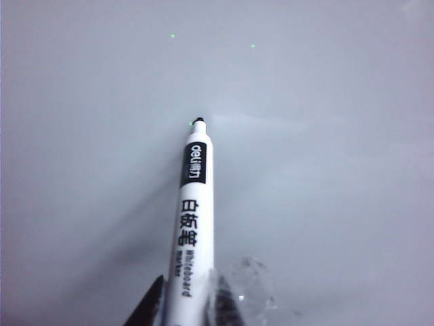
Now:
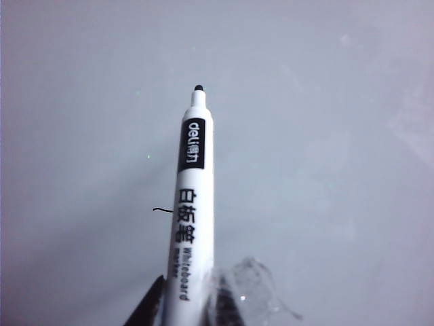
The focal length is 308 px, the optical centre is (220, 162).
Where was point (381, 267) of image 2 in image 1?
out of view
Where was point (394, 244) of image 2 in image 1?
out of view
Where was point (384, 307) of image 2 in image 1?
out of view
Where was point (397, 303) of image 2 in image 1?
out of view
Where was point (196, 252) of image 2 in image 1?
moved
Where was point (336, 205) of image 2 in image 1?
out of view
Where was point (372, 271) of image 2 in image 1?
out of view
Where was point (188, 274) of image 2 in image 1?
moved
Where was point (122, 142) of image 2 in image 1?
out of view
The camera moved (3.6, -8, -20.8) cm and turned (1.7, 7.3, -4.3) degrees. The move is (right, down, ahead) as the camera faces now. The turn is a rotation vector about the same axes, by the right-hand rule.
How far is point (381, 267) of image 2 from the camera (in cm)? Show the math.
In image 1: out of view, so can't triangulate
Estimated depth ~ 32.0 cm
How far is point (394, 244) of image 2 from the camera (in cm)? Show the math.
In image 1: out of view, so can't triangulate
Estimated depth ~ 31.2 cm
